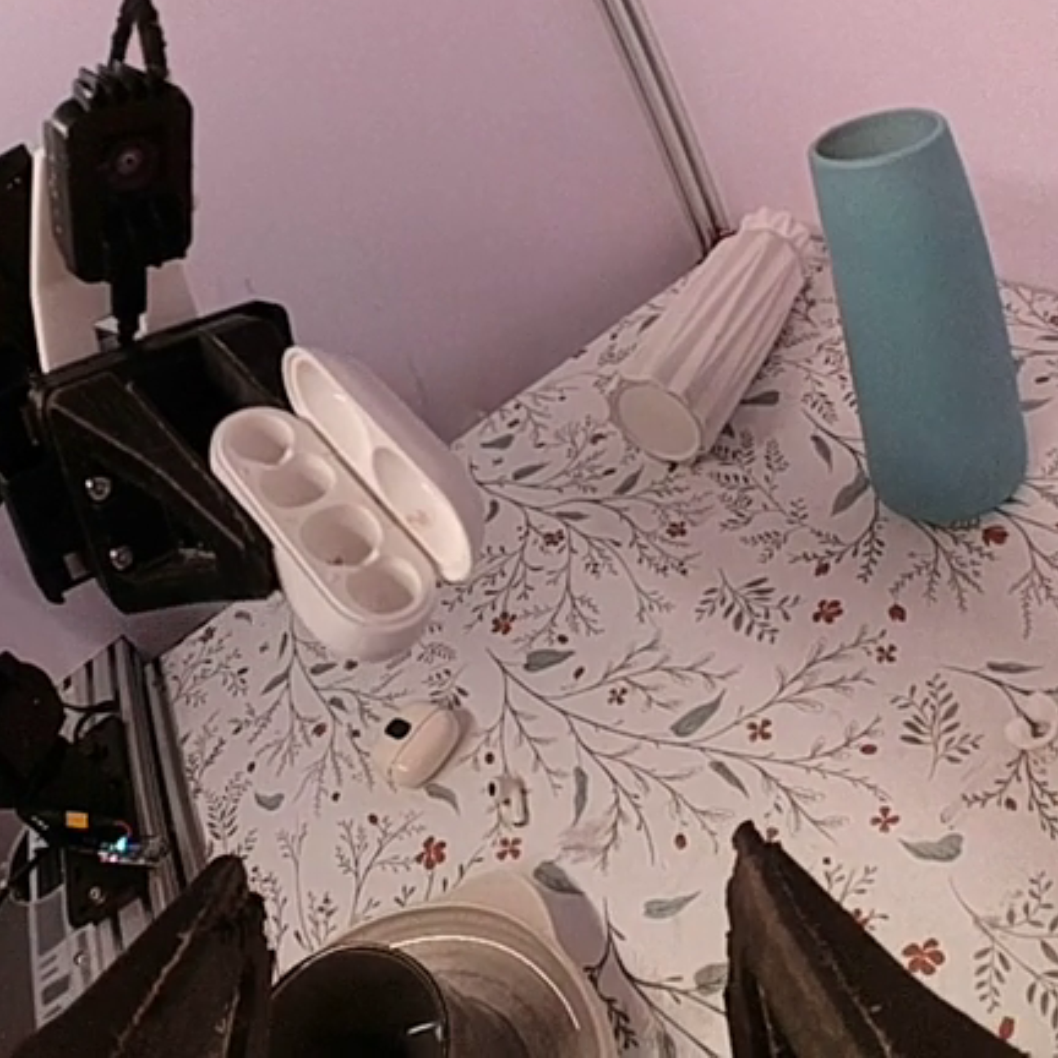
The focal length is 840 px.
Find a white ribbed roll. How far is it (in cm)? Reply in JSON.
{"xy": [694, 361], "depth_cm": 53.9}
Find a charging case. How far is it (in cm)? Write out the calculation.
Location: (368, 508)
Edges: (277, 570), (422, 424)
Span in pixels = √((422 − 277)² + (570 − 424)²) = 206 px
Actual span ≈ 4.2 cm
Depth = focal length × actual span / span in pixels = 840 × 4.2 / 206 = 17.1 cm
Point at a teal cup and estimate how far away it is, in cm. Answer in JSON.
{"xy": [934, 373], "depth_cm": 36.5}
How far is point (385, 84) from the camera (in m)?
0.68
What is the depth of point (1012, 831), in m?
0.28
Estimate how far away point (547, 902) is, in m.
0.36
